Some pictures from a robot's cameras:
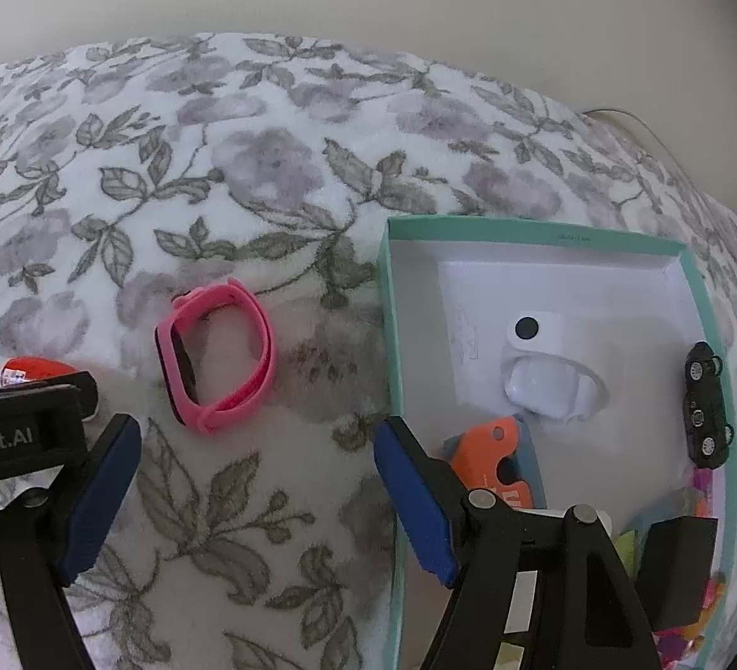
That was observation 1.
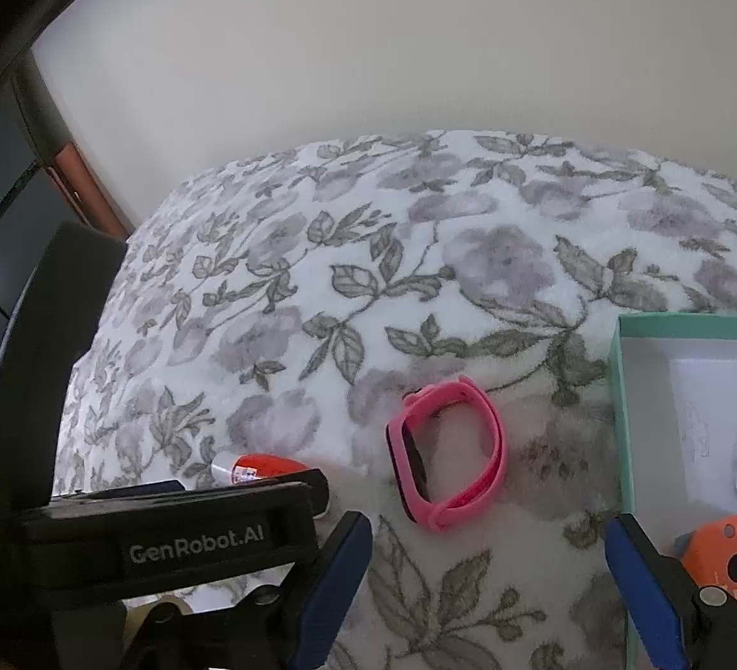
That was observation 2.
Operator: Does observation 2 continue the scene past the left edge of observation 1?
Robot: yes
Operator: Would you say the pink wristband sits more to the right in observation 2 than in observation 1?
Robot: yes
